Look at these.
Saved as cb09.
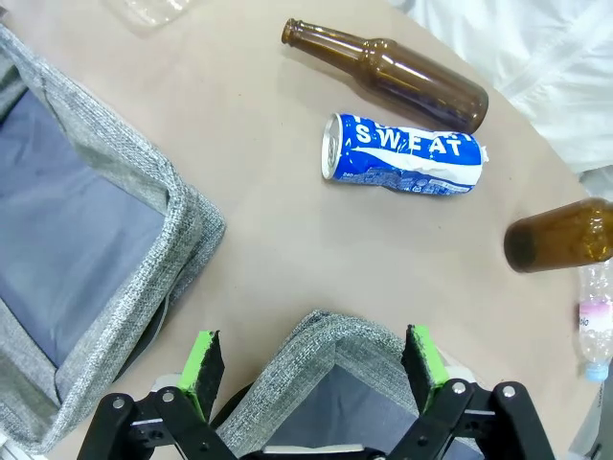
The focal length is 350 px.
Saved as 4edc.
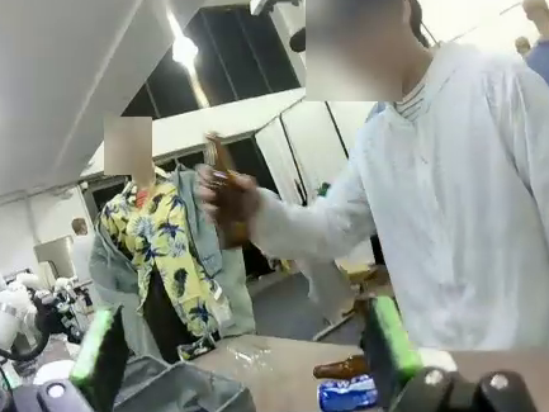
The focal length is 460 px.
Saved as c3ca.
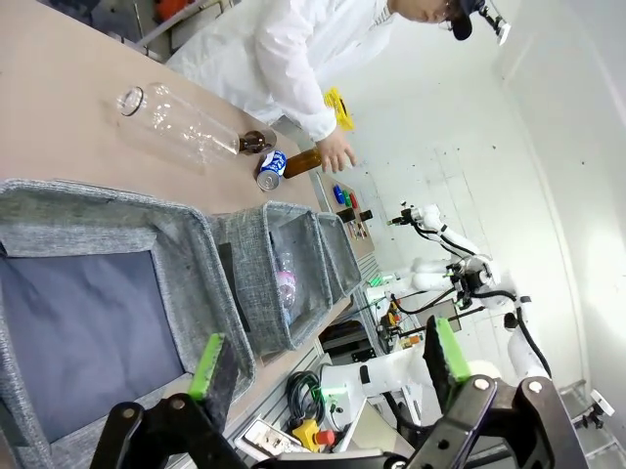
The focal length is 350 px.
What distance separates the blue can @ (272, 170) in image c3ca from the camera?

Approximately 80 cm

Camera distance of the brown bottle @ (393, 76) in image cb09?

Approximately 26 cm

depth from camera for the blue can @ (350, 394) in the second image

Approximately 69 cm

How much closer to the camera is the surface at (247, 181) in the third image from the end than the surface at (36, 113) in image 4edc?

290 cm

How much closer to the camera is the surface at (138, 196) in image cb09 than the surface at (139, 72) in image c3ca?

23 cm

